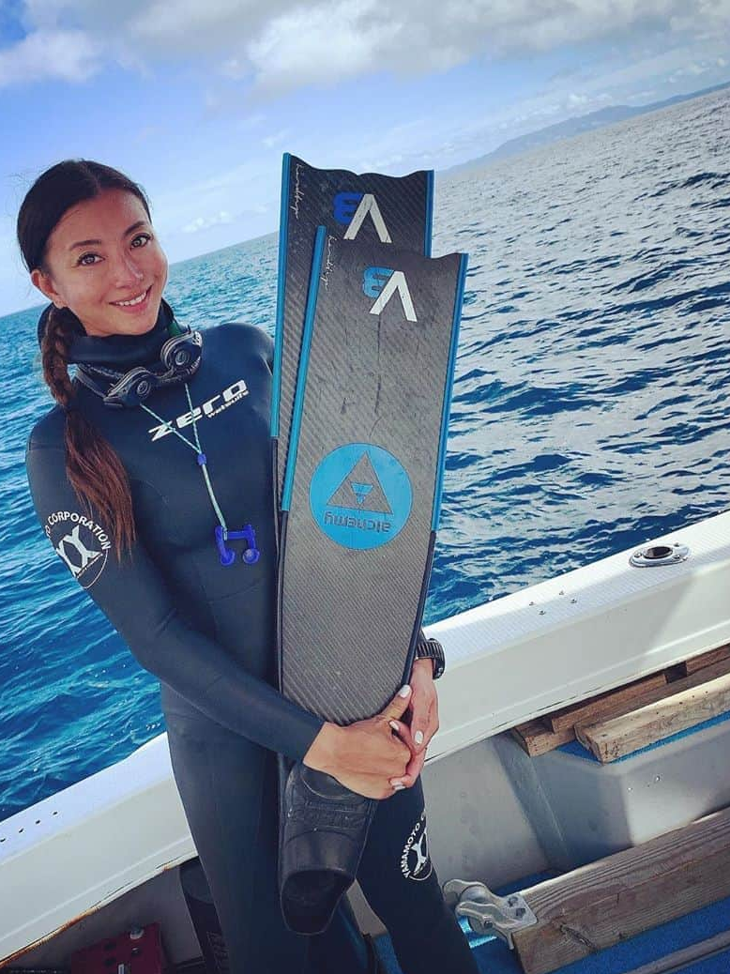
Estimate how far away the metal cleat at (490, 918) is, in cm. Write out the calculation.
Edges: (444, 887), (535, 925)
Actual size ≈ 24.7 cm
Size in pixels = √((535 − 444)² + (925 − 887)²) = 99 px
Focal length ≈ 770 px
Distance from the camera = focal length × actual size ÷ size in pixels = 770 × 24.7 ÷ 99 = 192.1 cm
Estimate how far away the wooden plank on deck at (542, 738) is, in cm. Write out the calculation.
Edges: (520, 747), (573, 729)
Actual size ≈ 14.6 cm
Size in pixels = √((573 − 520)² + (747 − 729)²) = 56 px
Distance from the camera = focal length × actual size ÷ size in pixels = 770 × 14.6 ÷ 56 = 200.8 cm
